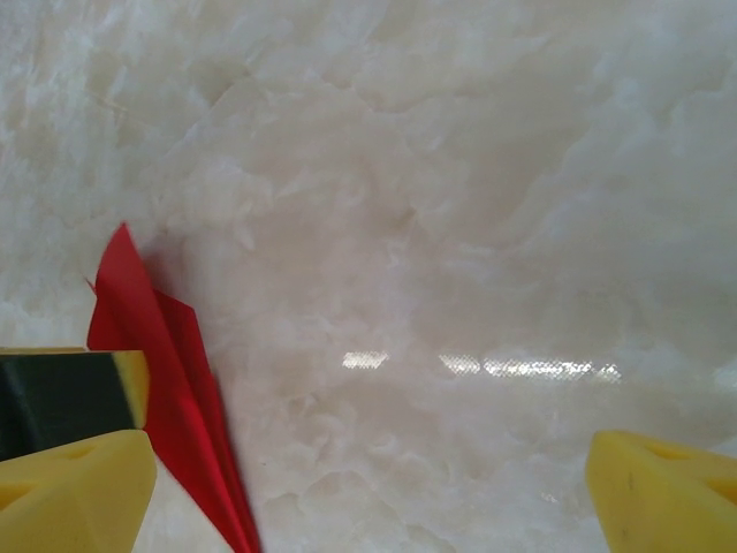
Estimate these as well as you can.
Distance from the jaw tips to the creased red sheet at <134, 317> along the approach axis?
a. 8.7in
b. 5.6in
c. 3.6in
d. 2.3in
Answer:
b. 5.6in
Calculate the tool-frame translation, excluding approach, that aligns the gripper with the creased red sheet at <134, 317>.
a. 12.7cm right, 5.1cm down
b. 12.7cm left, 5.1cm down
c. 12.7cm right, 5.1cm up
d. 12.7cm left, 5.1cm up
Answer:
b. 12.7cm left, 5.1cm down
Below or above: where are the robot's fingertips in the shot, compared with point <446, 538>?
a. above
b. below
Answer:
a. above
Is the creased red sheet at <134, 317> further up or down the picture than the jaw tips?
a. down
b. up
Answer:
b. up
